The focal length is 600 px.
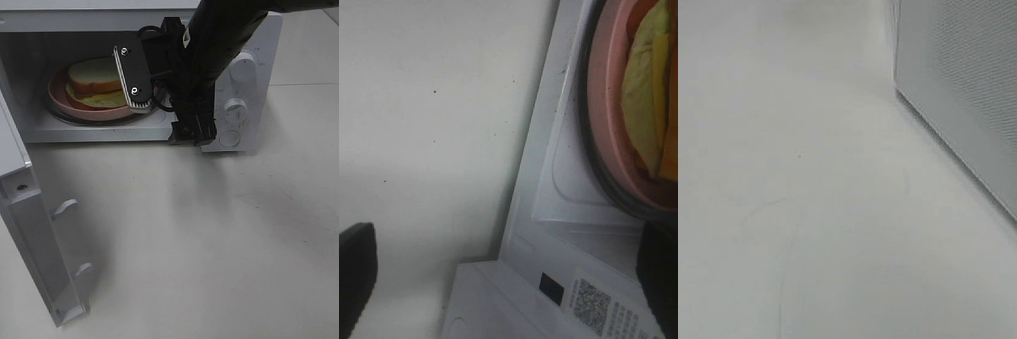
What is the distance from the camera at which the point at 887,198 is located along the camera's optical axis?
0.49 metres

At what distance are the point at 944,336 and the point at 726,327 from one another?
0.485 feet

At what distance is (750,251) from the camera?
17.79 inches

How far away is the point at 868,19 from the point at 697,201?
30.8cm

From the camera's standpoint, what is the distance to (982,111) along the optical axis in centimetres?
45.5

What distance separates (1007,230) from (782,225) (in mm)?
176

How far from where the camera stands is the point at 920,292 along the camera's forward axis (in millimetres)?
422

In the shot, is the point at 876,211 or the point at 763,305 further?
the point at 876,211

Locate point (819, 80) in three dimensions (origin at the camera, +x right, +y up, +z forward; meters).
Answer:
(-0.028, 0.088, 0.602)

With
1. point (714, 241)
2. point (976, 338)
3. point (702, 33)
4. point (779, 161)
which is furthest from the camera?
point (702, 33)

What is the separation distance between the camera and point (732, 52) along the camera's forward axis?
2.100 feet

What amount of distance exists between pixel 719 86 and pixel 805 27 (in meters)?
0.13

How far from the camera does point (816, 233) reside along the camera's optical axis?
0.46m

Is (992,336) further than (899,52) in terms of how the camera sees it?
No

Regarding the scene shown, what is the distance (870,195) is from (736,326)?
151mm

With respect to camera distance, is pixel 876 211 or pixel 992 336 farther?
pixel 876 211

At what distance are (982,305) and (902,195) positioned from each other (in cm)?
11.6

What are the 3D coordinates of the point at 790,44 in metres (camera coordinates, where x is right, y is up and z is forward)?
(-0.061, 0.134, 0.651)

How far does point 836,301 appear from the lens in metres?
0.42

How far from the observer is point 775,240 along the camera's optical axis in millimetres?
459

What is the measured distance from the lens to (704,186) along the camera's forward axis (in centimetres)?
50.1

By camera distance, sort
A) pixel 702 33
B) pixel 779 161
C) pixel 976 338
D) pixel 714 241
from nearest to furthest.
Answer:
pixel 976 338, pixel 714 241, pixel 779 161, pixel 702 33

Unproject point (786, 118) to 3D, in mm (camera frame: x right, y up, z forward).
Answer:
(-57, 47, 562)
